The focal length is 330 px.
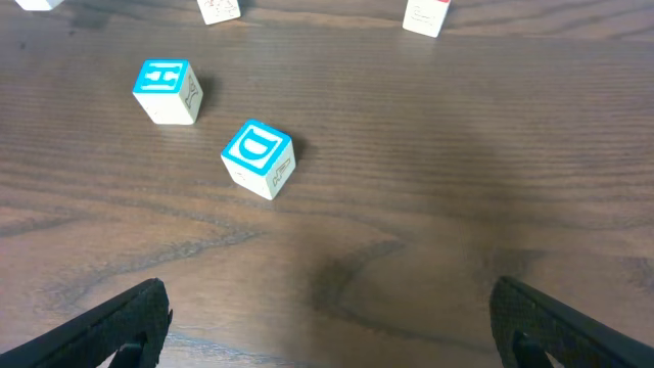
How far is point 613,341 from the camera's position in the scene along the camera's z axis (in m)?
0.060

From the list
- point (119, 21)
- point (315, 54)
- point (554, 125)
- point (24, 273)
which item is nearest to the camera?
point (24, 273)

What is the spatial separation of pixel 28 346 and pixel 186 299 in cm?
11.9

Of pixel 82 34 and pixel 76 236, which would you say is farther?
pixel 82 34

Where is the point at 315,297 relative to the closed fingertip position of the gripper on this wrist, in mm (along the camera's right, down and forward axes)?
(-4, 25, 77)

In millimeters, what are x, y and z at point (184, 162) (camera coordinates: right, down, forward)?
(-90, -13, 213)

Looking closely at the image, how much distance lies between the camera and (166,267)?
181mm

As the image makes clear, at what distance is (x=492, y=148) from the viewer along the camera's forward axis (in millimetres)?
212

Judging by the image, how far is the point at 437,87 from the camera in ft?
0.777

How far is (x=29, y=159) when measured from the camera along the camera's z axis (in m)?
0.217

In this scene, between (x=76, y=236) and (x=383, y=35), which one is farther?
(x=383, y=35)

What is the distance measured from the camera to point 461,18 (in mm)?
271

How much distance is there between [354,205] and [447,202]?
2.15 inches

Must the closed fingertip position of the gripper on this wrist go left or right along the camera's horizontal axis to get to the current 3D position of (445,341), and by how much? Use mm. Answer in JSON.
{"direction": "right", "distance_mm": 59}

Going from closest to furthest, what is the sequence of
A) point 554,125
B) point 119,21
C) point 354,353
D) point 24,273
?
point 354,353, point 24,273, point 554,125, point 119,21

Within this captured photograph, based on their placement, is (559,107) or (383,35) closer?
(559,107)

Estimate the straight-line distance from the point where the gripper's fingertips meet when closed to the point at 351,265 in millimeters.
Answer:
86

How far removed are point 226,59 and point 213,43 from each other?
2.3cm

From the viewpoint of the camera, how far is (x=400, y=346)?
0.160 meters

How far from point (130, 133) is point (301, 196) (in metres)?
0.128

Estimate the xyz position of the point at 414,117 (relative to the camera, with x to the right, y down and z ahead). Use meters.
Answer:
(0.061, -0.045, 0.225)

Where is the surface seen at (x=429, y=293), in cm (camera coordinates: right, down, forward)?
(5.5, 5.8, 17.1)

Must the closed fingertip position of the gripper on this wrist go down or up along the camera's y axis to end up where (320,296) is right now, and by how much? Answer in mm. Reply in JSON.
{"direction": "down", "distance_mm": 24}

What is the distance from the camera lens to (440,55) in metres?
0.252

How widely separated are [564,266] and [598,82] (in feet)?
0.485

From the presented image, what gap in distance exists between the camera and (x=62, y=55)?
26.2 centimetres

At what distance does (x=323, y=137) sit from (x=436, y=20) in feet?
0.428
